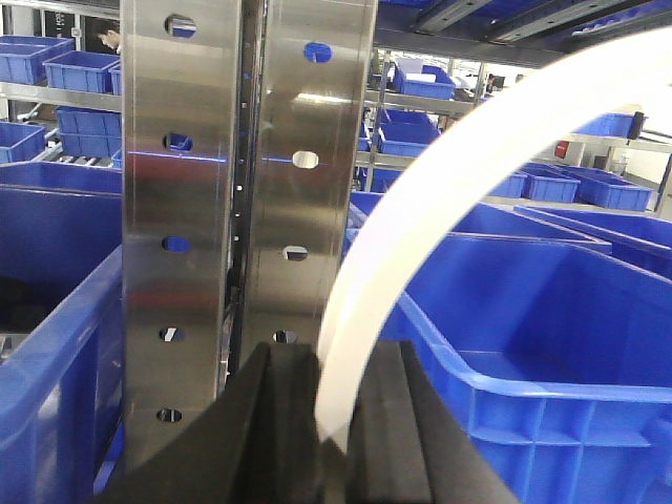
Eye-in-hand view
For the spot at 28,251 versus the spot at 298,188, closer to the camera is the spot at 298,188.
Looking through the camera, the spot at 314,303 is about 27.5 cm away.
How much farther the spot at 21,240 is than the spot at 603,93 from the camera: 56.5 cm.
The spot at 351,442 sits 8.4 cm from the camera.
Measured in 3D, the distance from the spot at 603,93 to the spot at 543,92 is 0.9 cm.
The estimated depth of the spot at 543,92 from the camera is 8.9 cm.
